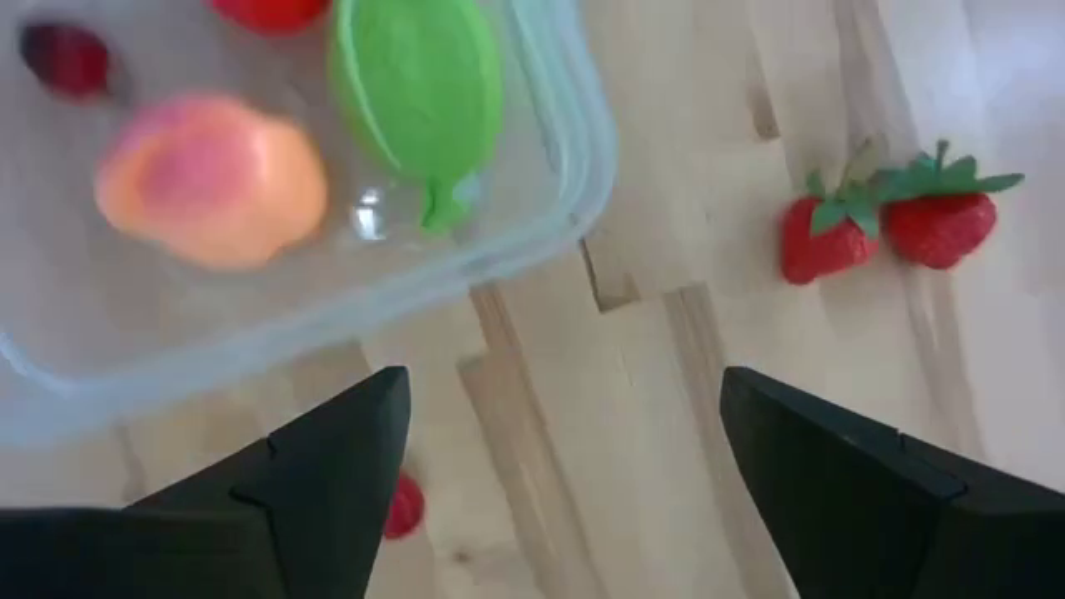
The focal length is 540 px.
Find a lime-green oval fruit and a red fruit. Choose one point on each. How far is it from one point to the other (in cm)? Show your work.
Lime-green oval fruit: pixel (416, 65), depth ≈ 14.8 cm
Red fruit: pixel (937, 227), depth ≈ 19.3 cm
Gap across the image ≈ 18.2 cm
Depth gap = 19.3 - 14.8 = 4.5 cm
Total distance = sqrt(gap across the image^2 + depth gap^2) = sqrt(18.2^2 + 4.5^2) = 18.7 cm
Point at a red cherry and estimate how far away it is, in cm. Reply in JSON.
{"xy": [408, 499], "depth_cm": 19.7}
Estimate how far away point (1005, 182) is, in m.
0.187
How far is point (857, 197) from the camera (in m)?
0.188
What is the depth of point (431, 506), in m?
0.205
